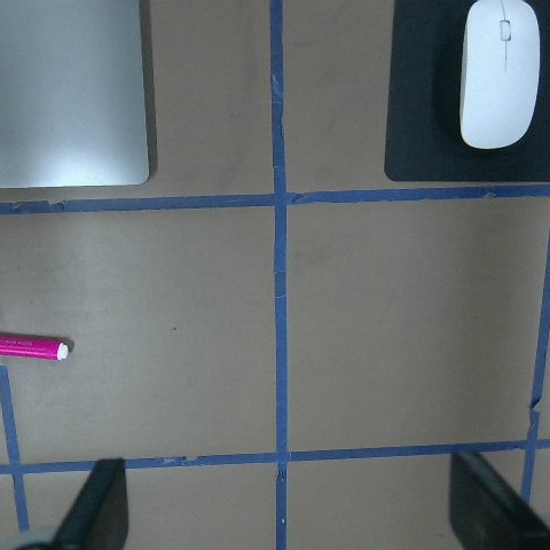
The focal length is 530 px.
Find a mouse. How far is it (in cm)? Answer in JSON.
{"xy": [501, 50], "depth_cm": 39.9}
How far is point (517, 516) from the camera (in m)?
0.113
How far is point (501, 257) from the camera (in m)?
0.461
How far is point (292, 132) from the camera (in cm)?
42.9
